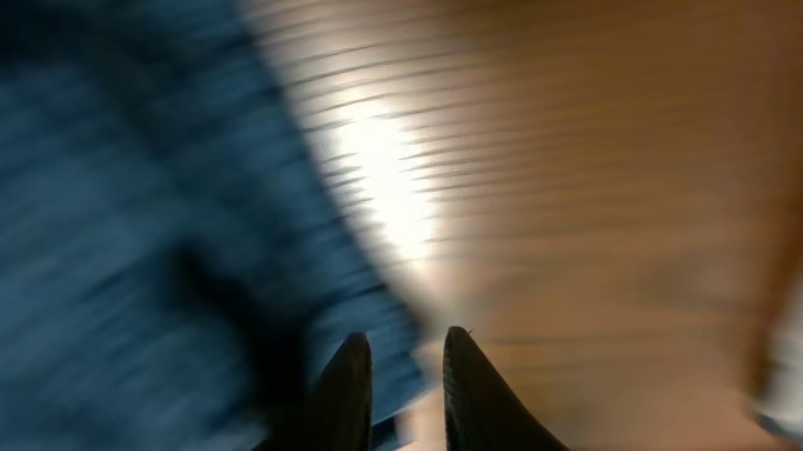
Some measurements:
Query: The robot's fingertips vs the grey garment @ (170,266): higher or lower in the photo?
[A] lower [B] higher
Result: [A]
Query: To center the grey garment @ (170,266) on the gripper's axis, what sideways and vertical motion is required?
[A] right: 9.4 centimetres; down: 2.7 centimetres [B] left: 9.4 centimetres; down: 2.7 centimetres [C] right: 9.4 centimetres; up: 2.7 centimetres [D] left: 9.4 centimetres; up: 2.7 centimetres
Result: [B]
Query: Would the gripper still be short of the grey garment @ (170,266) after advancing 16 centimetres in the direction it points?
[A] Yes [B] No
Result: [B]
